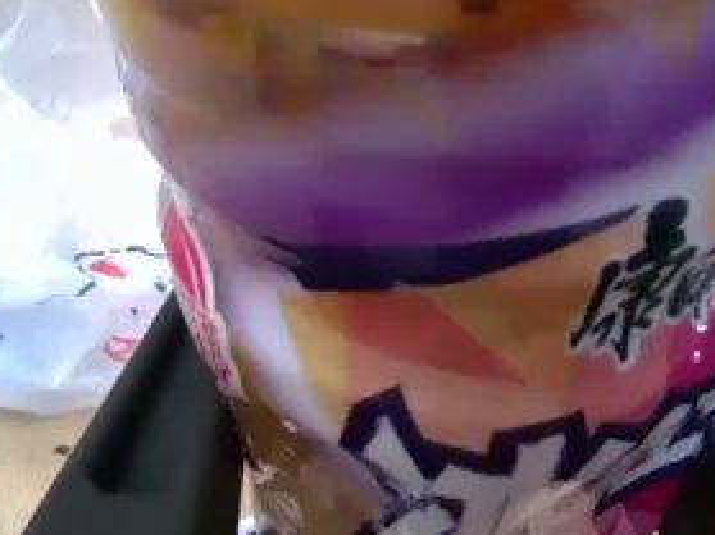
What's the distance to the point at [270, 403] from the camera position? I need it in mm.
78
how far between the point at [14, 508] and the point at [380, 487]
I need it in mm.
190
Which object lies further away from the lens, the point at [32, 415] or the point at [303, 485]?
point at [32, 415]
